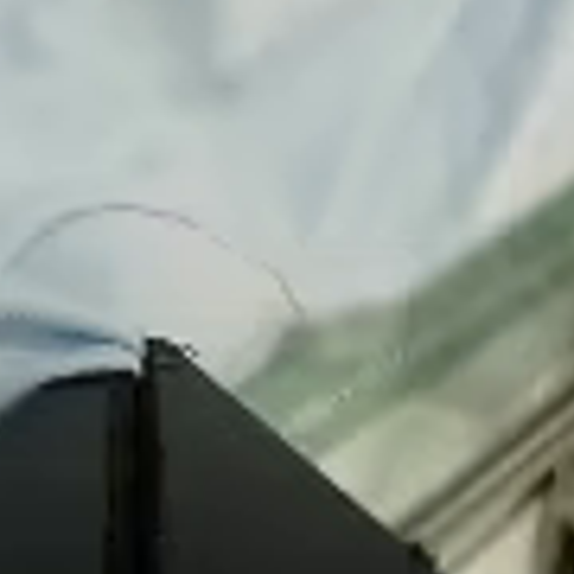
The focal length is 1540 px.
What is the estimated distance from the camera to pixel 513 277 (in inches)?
21.28

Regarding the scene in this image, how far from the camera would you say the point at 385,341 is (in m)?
0.478

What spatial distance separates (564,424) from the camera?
0.612m

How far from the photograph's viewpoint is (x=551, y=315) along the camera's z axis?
0.583 metres

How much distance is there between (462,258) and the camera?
19.81 inches

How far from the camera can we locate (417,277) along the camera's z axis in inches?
18.74

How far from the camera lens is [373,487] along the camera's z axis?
1.653ft

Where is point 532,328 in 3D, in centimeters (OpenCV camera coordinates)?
(8.9, 1.5, 57.2)

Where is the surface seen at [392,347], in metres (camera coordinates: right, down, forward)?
(0.032, 0.019, 0.483)

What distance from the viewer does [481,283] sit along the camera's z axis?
20.57 inches

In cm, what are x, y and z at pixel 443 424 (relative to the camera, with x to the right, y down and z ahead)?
(5.3, 4.6, 53.4)

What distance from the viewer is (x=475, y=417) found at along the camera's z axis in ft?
1.815

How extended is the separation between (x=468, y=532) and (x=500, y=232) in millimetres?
116
